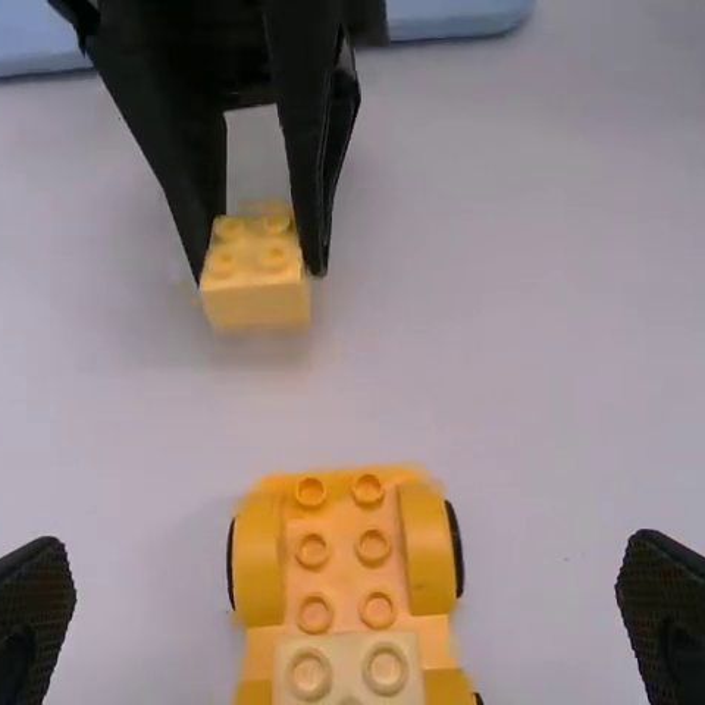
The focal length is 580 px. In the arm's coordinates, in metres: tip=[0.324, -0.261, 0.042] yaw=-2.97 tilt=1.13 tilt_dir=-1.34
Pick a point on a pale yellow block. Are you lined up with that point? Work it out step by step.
Pale yellow block: at (363, 667)
Where the gripper would land if lowered straight down: (368, 626)
Offset right in the image ≈ -0.001 m
Offset up in the image ≈ -0.008 m
Image right, in the arm's axes = (cos(yaw), sin(yaw)) = (cos(-2.97), sin(-2.97)) = (-0.985, -0.171)
Image up, in the arm's axes = (-sin(yaw), cos(yaw)) = (0.171, -0.985)
Move = offset right · image right + offset up · image up = -0.001 · (-0.985, -0.171) + (-0.008) · (0.171, -0.985) = (0.000, 0.008) m
New position = tip + move = (0.324, -0.261) + (0.000, 0.008) = (0.324, -0.253) m
Distance to move = √(0.000² + 0.008²) = 0.008 m
Lined up (within 0.02 m)? 0.008 < 0.02, so yes
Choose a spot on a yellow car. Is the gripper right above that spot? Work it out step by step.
Yellow car: at (347, 576)
Where the gripper would land if lowered straight down: (368, 626)
Offset right in the image ≈ -0.006 m
Offset up in the image ≈ 0.016 m
Image right, in the arm's axes = (cos(yaw), sin(yaw)) = (cos(-2.97), sin(-2.97)) = (-0.985, -0.171)
Image up, in the arm's axes = (-sin(yaw), cos(yaw)) = (0.171, -0.985)
Move = offset right · image right + offset up · image up = -0.006 · (-0.985, -0.171) + 0.016 · (0.171, -0.985) = (0.009, -0.015) m
New position = tip + move = (0.324, -0.261) + (0.009, -0.015) = (0.333, -0.276) m
Distance to move = √(0.009² + (-0.015)²) = 0.017 m
Lined up (within 0.02 m)? 0.017 < 0.02, so yes
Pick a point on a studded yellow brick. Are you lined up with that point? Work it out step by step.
Studded yellow brick: at (254, 282)
Where the gripper would land if lowered straight down: (368, 626)
Offset right in the image ≈ -0.031 m
Offset up in the image ≈ 0.095 m
Image right, in the arm's axes = (cos(yaw), sin(yaw)) = (cos(-2.97), sin(-2.97)) = (-0.985, -0.171)
Image up, in the arm's axes = (-sin(yaw), cos(yaw)) = (0.171, -0.985)
Move = offset right · image right + offset up · image up = -0.031 · (-0.985, -0.171) + 0.095 · (0.171, -0.985) = (0.047, -0.088) m
New position = tip + move = (0.324, -0.261) + (0.047, -0.088) = (0.371, -0.349) m
Distance to move = √(0.047² + (-0.088)²) = 0.100 m
Lined up (within 0.02 m)? 0.100 ≥ 0.02, so no
